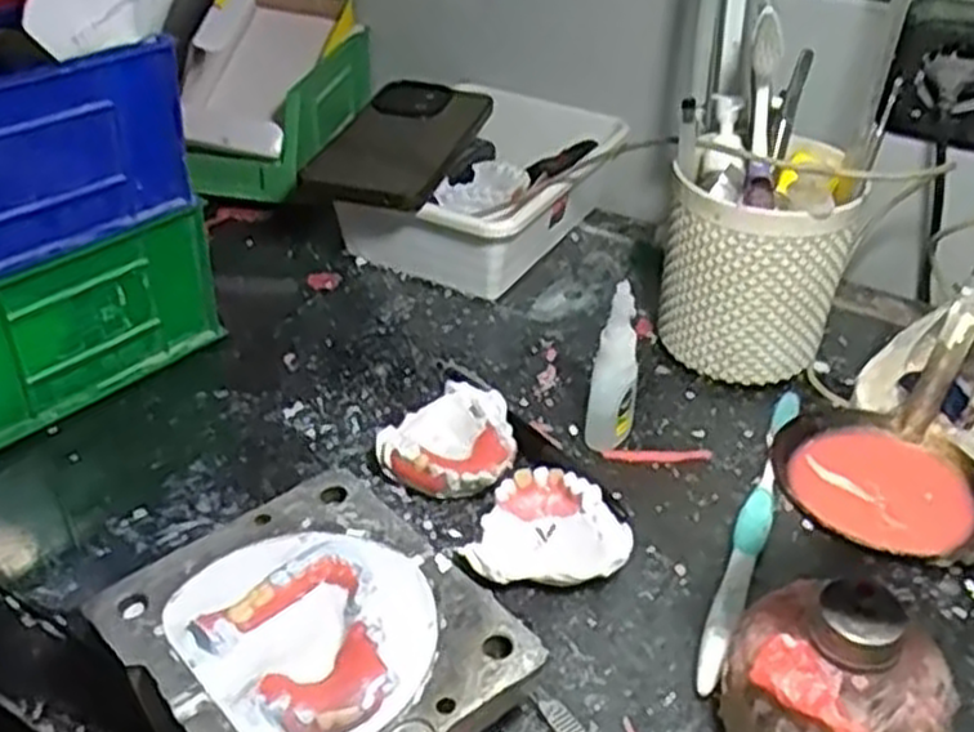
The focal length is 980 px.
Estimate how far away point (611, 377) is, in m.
0.463
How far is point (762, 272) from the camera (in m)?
0.488
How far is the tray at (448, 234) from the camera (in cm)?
64.8
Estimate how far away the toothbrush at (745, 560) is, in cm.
44.0
